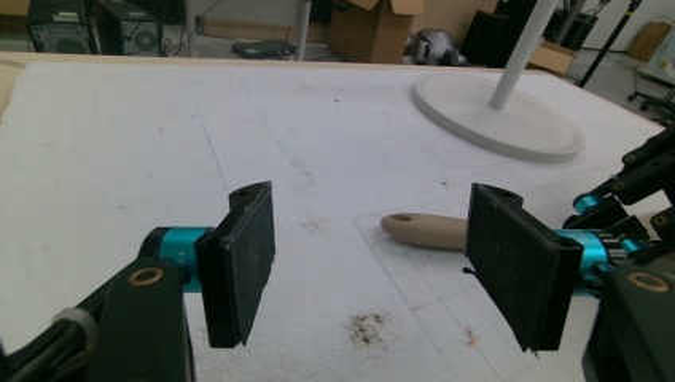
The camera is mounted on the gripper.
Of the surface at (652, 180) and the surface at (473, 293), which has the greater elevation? The surface at (652, 180).
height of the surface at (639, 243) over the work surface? 1.3 in.
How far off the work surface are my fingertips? 3.2 in.
